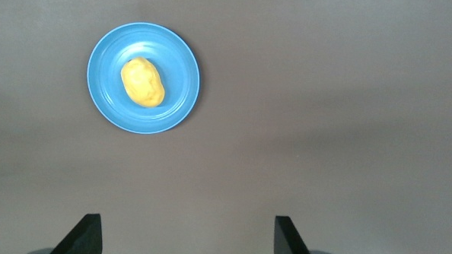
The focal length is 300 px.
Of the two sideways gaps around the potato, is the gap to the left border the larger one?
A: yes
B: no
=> B
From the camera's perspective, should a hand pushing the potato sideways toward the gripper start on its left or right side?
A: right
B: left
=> B
